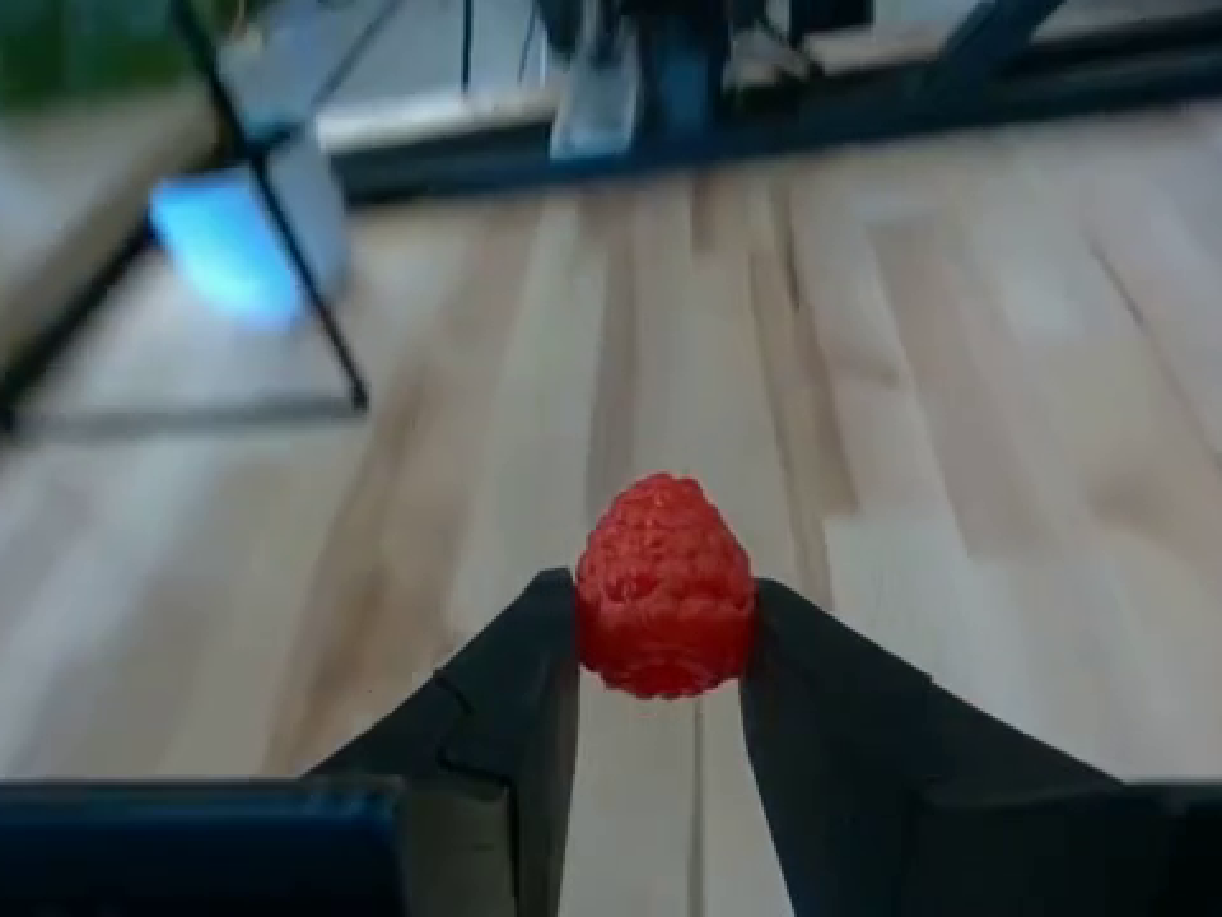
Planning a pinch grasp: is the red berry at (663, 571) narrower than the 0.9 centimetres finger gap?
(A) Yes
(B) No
B

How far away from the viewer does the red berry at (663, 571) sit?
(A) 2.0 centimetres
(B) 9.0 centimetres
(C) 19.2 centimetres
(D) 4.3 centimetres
B

